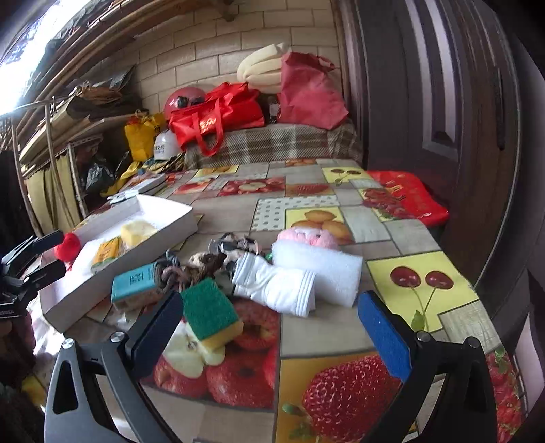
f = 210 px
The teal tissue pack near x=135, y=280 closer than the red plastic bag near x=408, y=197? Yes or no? Yes
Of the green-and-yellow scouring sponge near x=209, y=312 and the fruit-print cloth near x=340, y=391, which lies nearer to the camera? fruit-print cloth
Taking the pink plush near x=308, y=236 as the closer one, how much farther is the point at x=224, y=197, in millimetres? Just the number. 237
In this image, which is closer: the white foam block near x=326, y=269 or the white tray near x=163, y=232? white foam block
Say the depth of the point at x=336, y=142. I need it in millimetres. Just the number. 690
